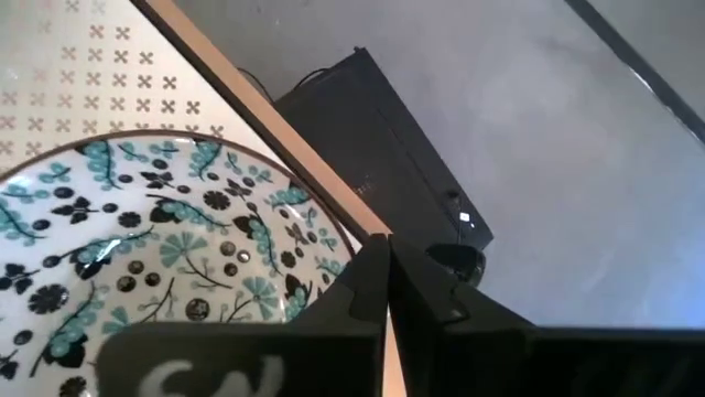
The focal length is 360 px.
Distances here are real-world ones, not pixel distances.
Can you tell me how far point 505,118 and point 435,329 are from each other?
111.8 centimetres

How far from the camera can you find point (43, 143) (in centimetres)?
17.4

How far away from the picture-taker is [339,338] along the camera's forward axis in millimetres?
34

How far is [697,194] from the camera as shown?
113.3cm

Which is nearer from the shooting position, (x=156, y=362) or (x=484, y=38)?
(x=156, y=362)

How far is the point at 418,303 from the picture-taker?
0.073m

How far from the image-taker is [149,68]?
18.6 centimetres

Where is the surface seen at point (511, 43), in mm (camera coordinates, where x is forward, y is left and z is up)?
(1103, -509, 486)

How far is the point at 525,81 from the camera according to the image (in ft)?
3.567

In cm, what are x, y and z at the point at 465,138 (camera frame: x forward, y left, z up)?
(102.0, -33.5, 17.5)

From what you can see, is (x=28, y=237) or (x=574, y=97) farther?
(x=574, y=97)

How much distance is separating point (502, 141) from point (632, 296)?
0.591 m

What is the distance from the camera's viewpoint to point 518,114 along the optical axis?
1063 mm

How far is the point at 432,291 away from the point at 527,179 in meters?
1.086

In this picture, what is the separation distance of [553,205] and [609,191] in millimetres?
206

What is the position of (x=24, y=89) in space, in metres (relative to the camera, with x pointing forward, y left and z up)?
(0.176, 0.161, 0.055)

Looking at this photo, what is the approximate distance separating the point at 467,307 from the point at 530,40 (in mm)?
1300

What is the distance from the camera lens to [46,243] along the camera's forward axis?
16.2 cm

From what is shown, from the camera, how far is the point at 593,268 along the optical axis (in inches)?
40.17

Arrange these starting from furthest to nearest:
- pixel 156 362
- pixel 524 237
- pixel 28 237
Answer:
pixel 524 237 → pixel 28 237 → pixel 156 362

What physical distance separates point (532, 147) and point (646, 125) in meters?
0.433

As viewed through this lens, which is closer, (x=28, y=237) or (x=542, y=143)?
(x=28, y=237)

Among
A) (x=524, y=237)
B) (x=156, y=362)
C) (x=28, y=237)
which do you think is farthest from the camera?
(x=524, y=237)
